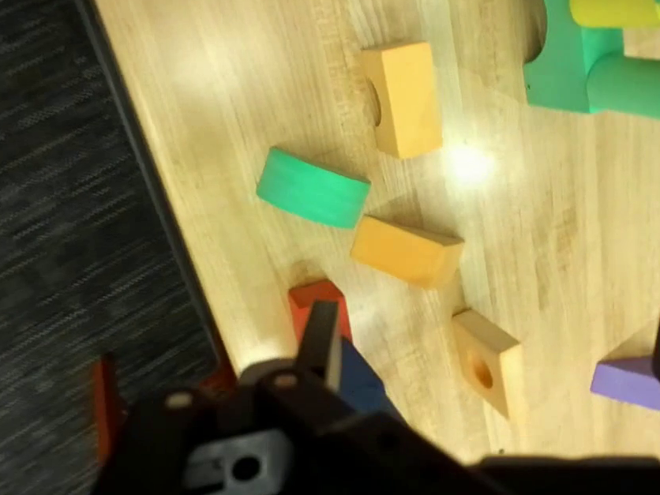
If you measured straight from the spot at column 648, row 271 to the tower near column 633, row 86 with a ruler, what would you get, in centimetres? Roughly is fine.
30 cm
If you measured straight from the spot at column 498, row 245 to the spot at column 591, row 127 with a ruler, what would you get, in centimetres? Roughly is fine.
14 cm
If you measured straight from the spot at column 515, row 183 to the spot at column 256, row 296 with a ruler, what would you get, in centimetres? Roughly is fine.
24 cm
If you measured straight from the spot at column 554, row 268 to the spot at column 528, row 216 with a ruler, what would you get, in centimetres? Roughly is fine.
7 cm
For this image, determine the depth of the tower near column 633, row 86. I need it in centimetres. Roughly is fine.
36 cm
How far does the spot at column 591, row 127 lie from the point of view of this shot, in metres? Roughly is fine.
0.51 m
